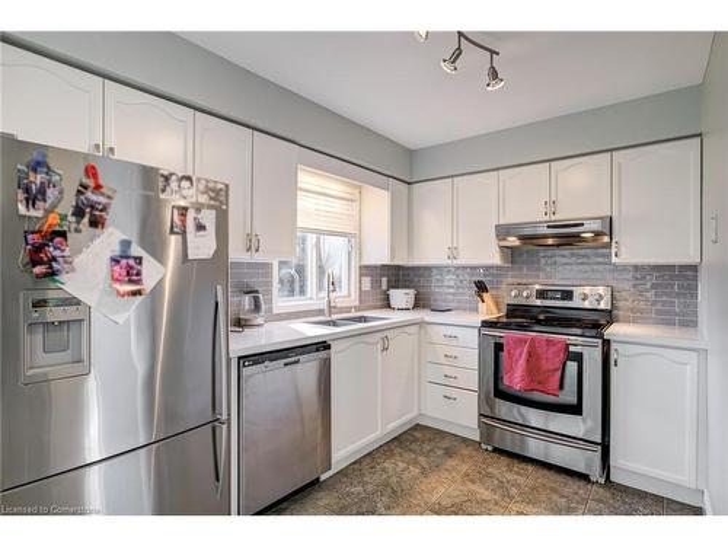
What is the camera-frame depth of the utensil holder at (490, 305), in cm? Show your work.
Edge pixels: (490, 292), (490, 317)
Real size across the view ≈ 22.0 cm
Apparent size = 317 - 292 = 25 px
Focal length ≈ 390 px
Distance = focal length × real size / apparent size = 390 × 22.0 / 25 = 343.2 cm
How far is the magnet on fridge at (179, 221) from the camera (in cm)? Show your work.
Edge pixels: (179, 205), (177, 234)
Real size across the view ≈ 11.7 cm
Apparent size = √((179 - 177)² + (234 - 205)²) = 29 px
Distance = focal length × real size / apparent size = 390 × 11.7 / 29 = 157.3 cm
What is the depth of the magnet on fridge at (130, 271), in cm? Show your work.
Edge pixels: (123, 238), (129, 297)
Real size across the view ≈ 20.6 cm
Apparent size = √((129 - 123)² + (297 - 238)²) = 59 px
Distance = focal length × real size / apparent size = 390 × 20.6 / 59 = 136.2 cm
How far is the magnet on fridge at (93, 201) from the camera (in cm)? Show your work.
Edge pixels: (94, 163), (77, 232)
Real size across the view ≈ 23.2 cm
Apparent size = √((94 - 77)² + (232 - 163)²) = 71 px
Distance = focal length × real size / apparent size = 390 × 23.2 / 71 = 127.4 cm
